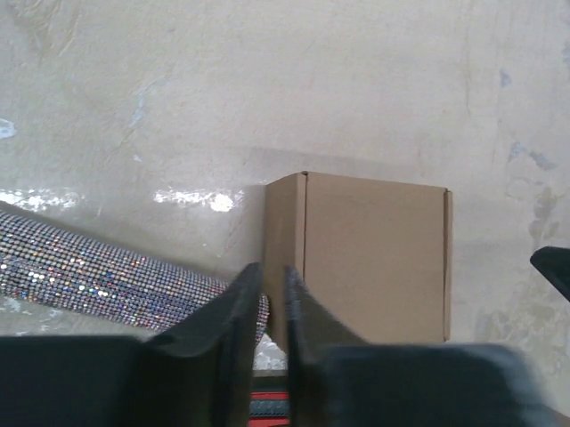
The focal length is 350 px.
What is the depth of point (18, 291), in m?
0.17
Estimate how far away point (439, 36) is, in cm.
30.5
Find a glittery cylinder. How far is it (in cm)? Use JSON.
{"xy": [54, 267], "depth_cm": 16.9}
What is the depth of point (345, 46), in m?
0.27
